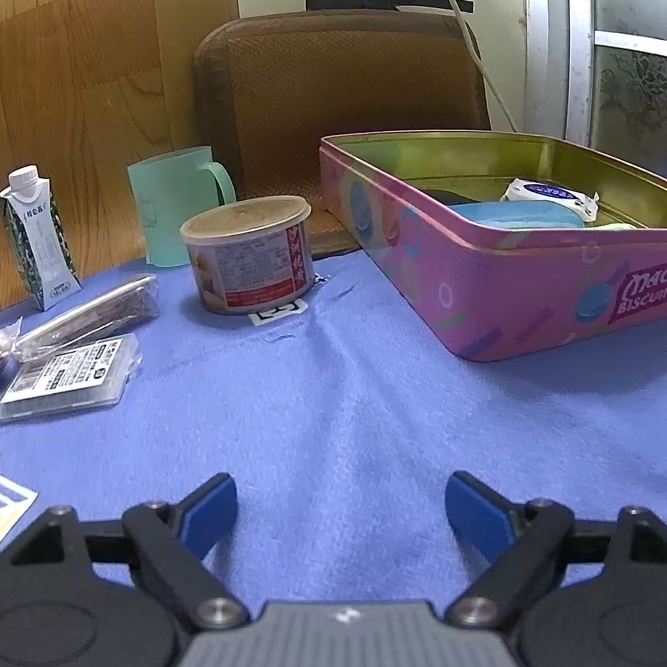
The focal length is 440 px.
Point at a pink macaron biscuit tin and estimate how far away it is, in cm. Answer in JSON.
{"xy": [558, 282], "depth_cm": 18.7}
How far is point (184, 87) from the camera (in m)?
0.351
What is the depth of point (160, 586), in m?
0.069
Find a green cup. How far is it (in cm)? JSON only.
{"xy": [179, 204], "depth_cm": 32.9}
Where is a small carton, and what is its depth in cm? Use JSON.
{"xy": [36, 236], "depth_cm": 28.9}
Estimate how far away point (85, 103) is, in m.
0.315
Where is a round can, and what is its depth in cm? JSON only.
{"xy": [249, 253], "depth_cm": 24.1}
